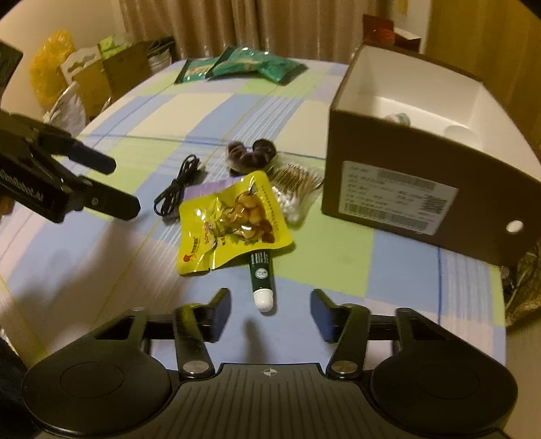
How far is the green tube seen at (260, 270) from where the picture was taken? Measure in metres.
Approx. 0.205 m
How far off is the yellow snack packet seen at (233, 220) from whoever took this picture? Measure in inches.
Approx. 8.9 in
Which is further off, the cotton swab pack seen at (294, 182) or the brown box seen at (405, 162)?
The cotton swab pack
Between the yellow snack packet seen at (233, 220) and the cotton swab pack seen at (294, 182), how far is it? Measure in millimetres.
Approx. 75 mm
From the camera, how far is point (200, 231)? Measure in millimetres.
Approx. 241 mm
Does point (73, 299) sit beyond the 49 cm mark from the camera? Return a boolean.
False
